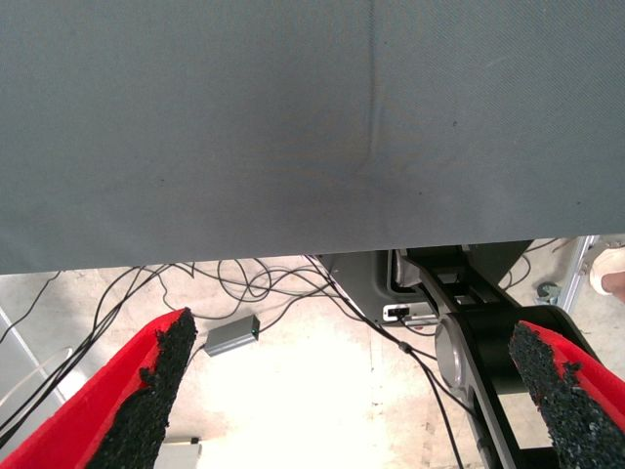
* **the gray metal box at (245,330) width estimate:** 0.097 meters.
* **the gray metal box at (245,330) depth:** 1.399 meters.
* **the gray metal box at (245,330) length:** 0.224 meters.
